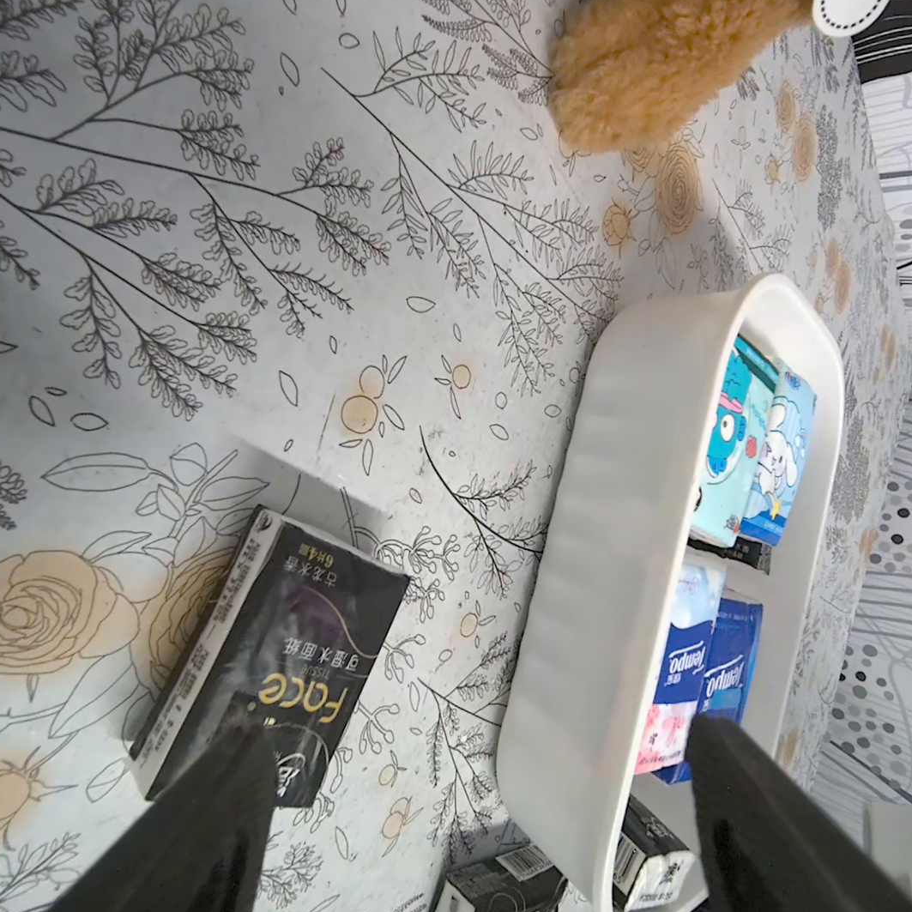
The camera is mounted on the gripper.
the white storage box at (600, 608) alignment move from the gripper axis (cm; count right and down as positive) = 4.8, 6.6
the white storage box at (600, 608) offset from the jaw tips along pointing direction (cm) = 9.7
